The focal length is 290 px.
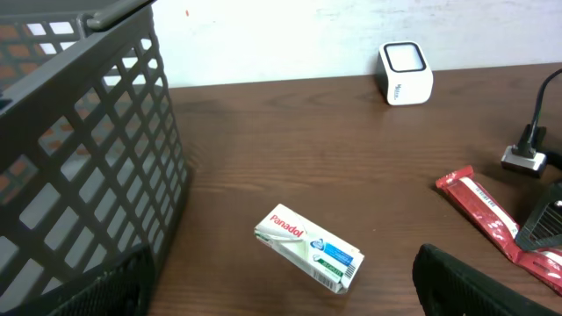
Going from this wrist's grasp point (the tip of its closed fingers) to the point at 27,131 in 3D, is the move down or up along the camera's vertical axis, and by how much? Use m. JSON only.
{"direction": "up", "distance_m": 0.048}

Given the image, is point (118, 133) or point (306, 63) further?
point (306, 63)

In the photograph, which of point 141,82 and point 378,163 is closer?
point 141,82

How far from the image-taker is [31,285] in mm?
160

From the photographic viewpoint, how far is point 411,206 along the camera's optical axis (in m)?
0.40

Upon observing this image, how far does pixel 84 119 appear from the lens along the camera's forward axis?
18.9 cm

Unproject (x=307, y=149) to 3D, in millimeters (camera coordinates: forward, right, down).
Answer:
(497, 40, -16)

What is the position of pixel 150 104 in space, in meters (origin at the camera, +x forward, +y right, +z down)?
(0.291, -0.138, -0.055)

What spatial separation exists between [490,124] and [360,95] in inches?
9.75

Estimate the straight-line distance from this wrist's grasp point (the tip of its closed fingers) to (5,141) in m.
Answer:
0.14

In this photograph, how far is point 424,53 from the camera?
0.65 meters

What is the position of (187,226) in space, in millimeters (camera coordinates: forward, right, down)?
(392, -134, 94)

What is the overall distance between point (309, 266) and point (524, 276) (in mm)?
245

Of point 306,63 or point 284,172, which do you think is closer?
point 284,172

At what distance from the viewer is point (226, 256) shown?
35.7 cm

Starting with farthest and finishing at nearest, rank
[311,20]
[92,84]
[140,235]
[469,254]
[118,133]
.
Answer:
[311,20] → [469,254] → [140,235] → [118,133] → [92,84]

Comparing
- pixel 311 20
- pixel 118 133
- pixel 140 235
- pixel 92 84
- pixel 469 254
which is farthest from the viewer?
pixel 311 20

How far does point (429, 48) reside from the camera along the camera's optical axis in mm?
640

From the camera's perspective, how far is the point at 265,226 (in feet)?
1.18

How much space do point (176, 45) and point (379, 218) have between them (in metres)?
0.55

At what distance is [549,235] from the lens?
1.016 feet

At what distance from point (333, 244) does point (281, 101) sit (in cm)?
36.8

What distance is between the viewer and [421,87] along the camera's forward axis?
552 mm

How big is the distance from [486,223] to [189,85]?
2.134 ft

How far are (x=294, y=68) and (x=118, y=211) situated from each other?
52.4cm

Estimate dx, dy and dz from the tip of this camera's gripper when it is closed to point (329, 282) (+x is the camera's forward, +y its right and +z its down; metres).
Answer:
(0.216, 0.050, 0.102)

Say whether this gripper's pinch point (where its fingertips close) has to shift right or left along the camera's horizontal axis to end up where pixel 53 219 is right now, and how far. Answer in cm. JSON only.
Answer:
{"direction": "left", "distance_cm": 13.7}
